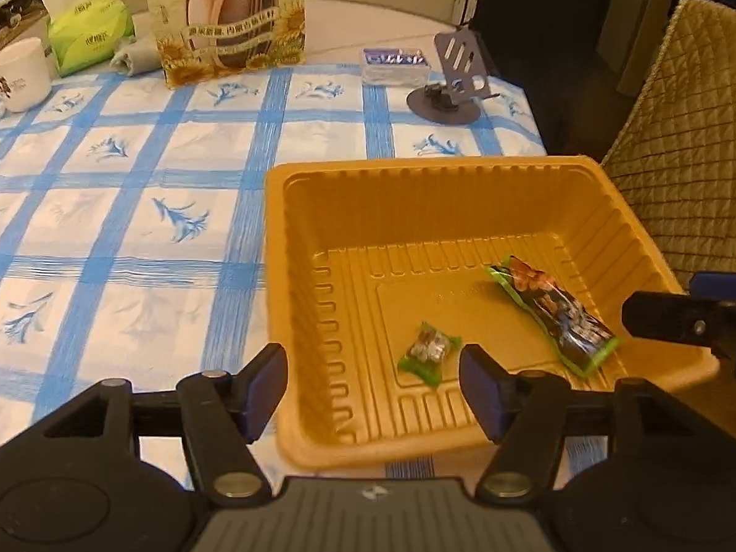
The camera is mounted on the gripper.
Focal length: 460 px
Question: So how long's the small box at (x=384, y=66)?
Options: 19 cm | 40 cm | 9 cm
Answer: 9 cm

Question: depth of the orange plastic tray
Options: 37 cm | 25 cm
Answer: 37 cm

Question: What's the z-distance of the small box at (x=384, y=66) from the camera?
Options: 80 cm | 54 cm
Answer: 54 cm

